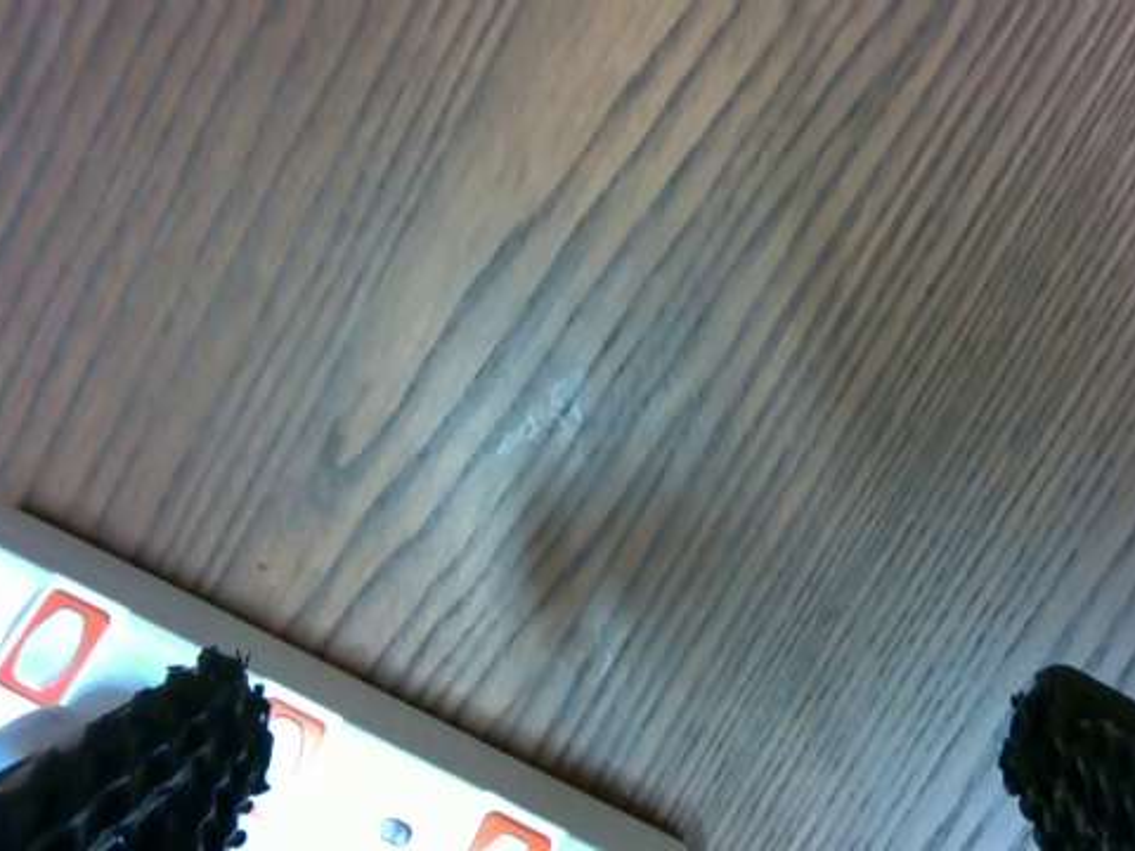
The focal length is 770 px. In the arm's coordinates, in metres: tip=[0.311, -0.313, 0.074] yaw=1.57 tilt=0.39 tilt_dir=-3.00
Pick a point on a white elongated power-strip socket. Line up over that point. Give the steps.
White elongated power-strip socket: pixel (46, 627)
Going straight down, the gripper lands at: (680, 558)
Gap right in the picture ≈ -0.137 m
Gap up in the picture ≈ -0.013 m
Picture right, in the arm's axes = (cos(yaw), sin(yaw)) = (cos(1.57), sin(1.57)) = (0.001, 1.000)
Picture up, in the arm's axes = (-sin(yaw), cos(yaw)) = (-1.000, 0.001)
Move = gap right × picture right + gap up × picture up = -0.137 × (0.001, 1.000) + (-0.013) × (-1.000, 0.001) = (0.013, -0.137) m
New position = tip + move = (0.311, -0.313) + (0.013, -0.137) = (0.324, -0.450) m
Distance to move = √(0.013² + (-0.137)²) = 0.138 m
Lined up before moving (within 0.02 m)? 0.138 ≥ 0.02, so no
